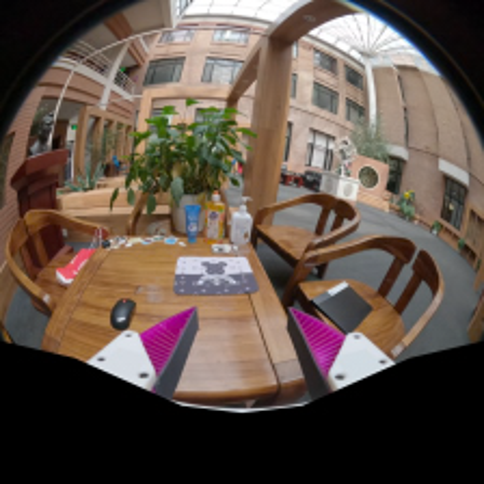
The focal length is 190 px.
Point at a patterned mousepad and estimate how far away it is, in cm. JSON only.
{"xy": [214, 275], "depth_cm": 60.1}
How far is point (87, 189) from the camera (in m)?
2.134
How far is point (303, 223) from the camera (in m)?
2.973
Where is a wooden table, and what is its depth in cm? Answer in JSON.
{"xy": [217, 325], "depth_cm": 42.0}
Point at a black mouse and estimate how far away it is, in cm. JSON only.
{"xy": [122, 314], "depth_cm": 35.6}
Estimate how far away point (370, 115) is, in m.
5.470
